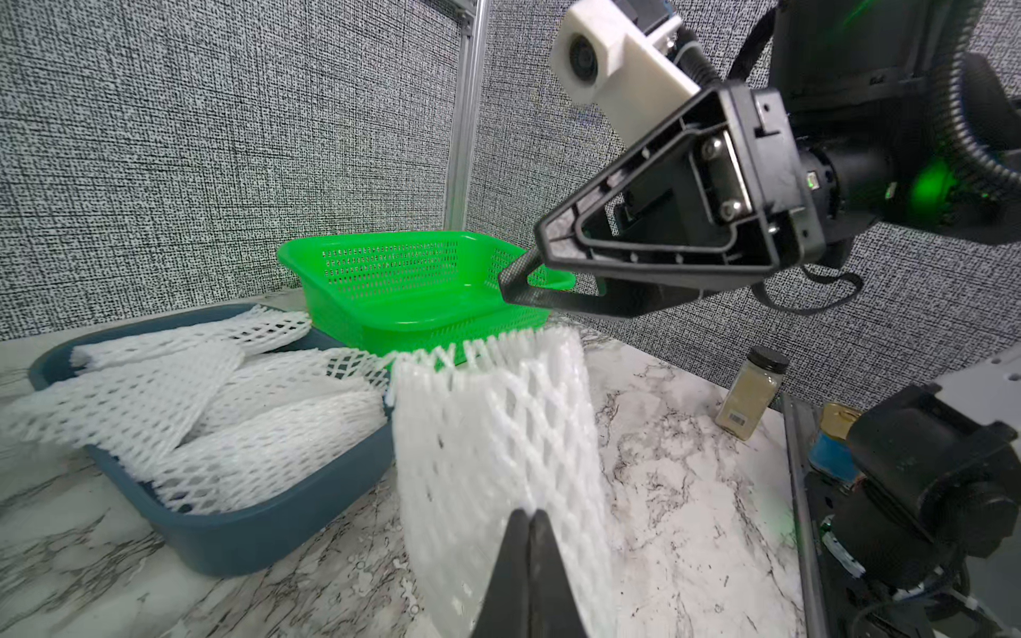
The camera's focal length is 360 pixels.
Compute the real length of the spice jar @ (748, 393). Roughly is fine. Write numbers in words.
eleven centimetres
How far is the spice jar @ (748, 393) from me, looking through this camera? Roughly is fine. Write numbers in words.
forty-three centimetres
